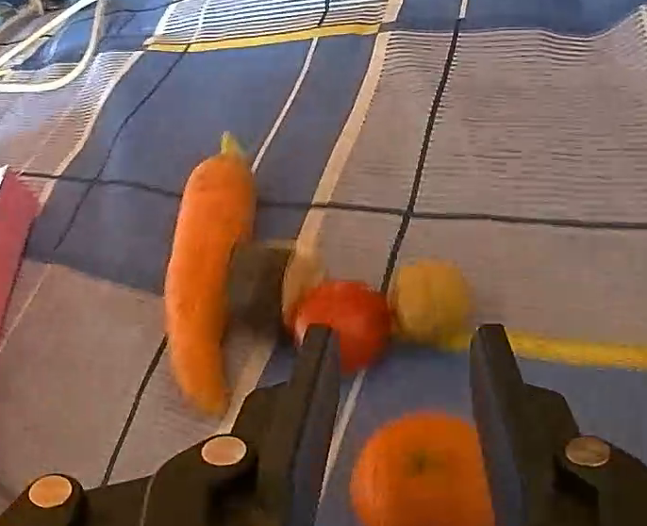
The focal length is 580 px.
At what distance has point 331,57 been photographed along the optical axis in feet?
0.92

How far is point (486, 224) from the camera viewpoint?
199mm

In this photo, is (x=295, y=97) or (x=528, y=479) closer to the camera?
(x=528, y=479)

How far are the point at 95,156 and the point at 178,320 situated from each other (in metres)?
0.15

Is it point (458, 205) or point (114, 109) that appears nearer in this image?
point (458, 205)

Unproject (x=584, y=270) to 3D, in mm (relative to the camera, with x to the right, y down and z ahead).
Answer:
(84, 4, 175)

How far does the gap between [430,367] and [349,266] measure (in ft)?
0.17

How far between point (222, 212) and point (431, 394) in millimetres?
104

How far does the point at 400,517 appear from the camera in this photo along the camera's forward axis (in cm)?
12.9

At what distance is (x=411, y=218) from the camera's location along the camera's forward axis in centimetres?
21.2

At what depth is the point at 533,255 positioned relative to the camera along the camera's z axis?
185mm

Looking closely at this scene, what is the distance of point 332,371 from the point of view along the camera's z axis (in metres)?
0.11

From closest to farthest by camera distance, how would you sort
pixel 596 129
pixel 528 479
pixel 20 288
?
pixel 528 479
pixel 596 129
pixel 20 288

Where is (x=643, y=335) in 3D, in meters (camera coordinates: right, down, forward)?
(0.095, 0.024, 0.156)

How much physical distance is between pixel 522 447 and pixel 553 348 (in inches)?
3.68

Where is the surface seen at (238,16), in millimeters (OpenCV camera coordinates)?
(-56, -149, 332)

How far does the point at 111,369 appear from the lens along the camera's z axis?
0.722 ft

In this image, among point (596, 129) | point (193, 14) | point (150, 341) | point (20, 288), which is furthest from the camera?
point (193, 14)

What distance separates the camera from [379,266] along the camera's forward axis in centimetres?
20.7

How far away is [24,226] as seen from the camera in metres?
0.29

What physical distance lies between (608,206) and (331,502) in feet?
0.44

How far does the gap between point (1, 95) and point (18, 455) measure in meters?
0.33

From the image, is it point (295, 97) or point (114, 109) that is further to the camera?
point (114, 109)
